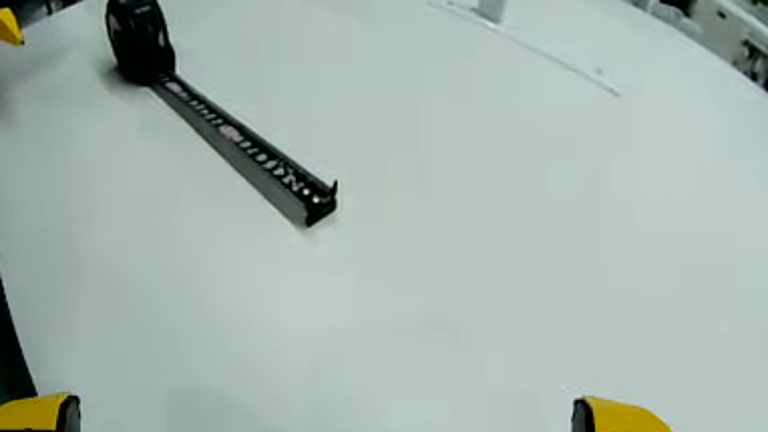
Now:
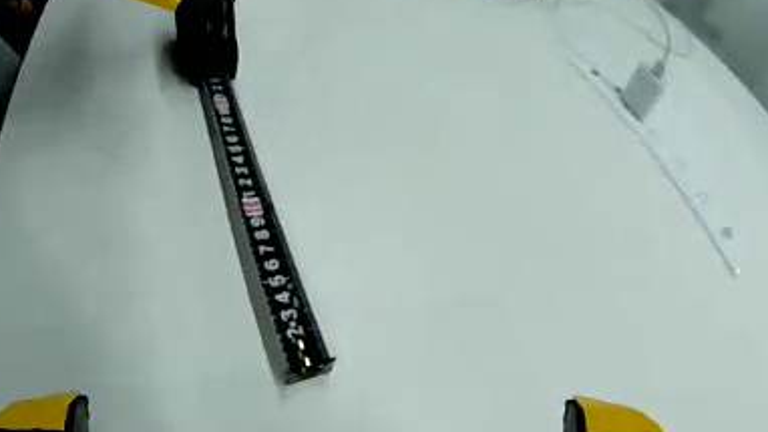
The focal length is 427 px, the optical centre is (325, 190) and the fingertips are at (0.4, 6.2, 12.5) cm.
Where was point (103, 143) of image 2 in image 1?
[78, 144]
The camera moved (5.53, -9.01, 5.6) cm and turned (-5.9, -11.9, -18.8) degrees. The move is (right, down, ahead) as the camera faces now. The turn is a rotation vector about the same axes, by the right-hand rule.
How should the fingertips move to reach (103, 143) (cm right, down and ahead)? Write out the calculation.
Match in image 1: (78, 144)
Lens distortion: significant, but it mostly cancels in the depth
Without the rotation = (78, 144) rotated by (5.9, 11.9, 18.8) degrees = (212, 46)
Shift in x = 212 - 103 = 109 px
Pixels from centre = 212 - 325 = -113 px
Depth = (focal length * move right - pixels from centre * move ahead) / shift = (427 * 5.53 - (-113) * 5.6) / 109 = (2361.31 - (-632.8)) / 109 = 2994.11 / 109 = 27.5 cm
Right of the camera ≈ -16.0 cm
Down from the camera ≈ -3.4 cm
Offset = (right, down, depth) - fingertips = (-16.0, -3.4, 27.5) - (0.4, 6.2, 12.5) = (-16.4, -9.6, 15.0) cm
Between the fingers? no
